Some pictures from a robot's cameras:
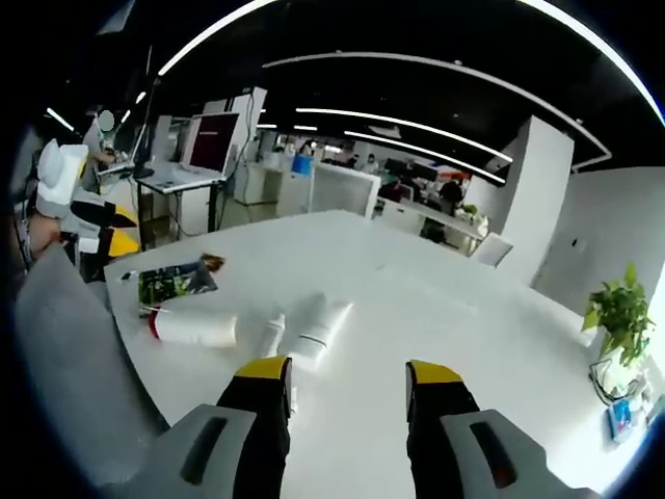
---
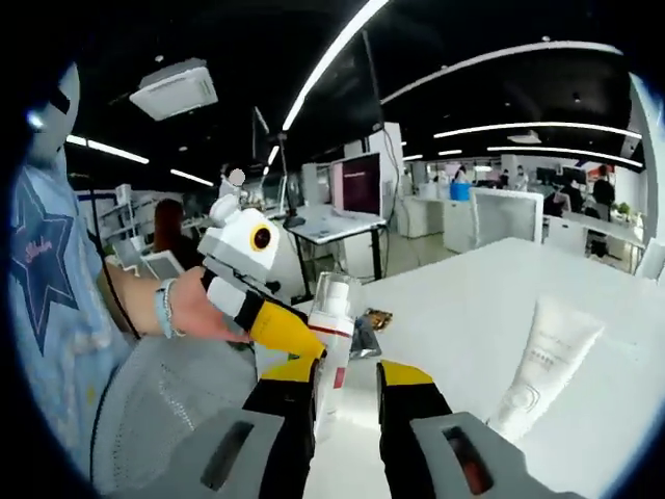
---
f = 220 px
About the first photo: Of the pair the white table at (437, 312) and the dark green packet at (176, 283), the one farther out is the white table.
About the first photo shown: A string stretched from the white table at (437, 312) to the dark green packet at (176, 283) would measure 21.6 in.
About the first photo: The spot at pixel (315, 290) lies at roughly 17.2 in from the camera.
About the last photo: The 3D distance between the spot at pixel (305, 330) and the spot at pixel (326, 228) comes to 24.5 in.
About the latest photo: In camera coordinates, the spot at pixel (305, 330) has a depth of 5.0 in.
